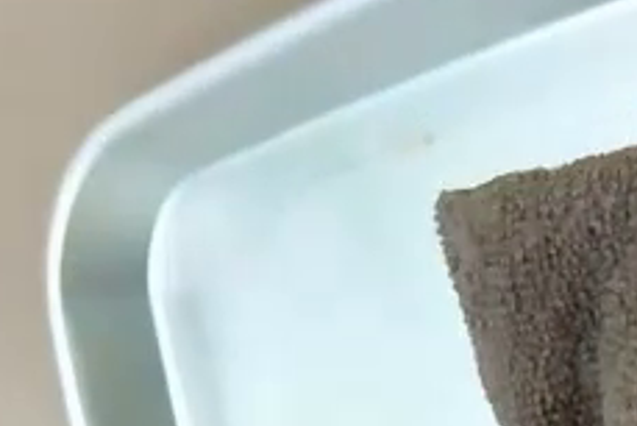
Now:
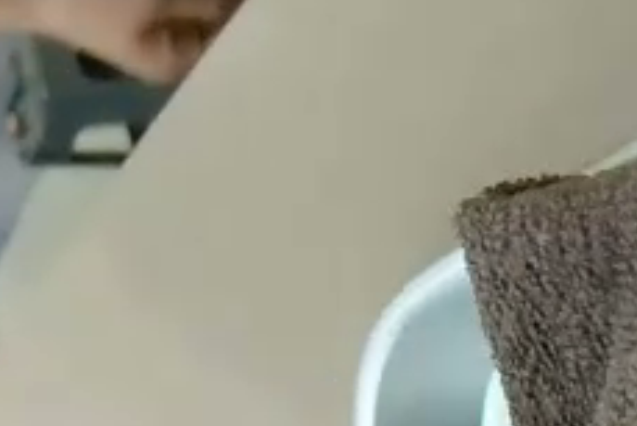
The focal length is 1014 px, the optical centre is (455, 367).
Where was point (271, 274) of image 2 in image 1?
out of view
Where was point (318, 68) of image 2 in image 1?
out of view
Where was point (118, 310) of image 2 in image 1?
out of view
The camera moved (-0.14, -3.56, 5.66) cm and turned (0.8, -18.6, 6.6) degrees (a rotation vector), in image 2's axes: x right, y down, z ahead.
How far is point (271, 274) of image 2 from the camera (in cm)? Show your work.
In image 1: out of view, so can't triangulate
Depth by eye ≈ 28.5 cm
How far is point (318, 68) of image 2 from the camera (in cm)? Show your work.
In image 1: out of view, so can't triangulate
Depth by eye ≈ 24.4 cm
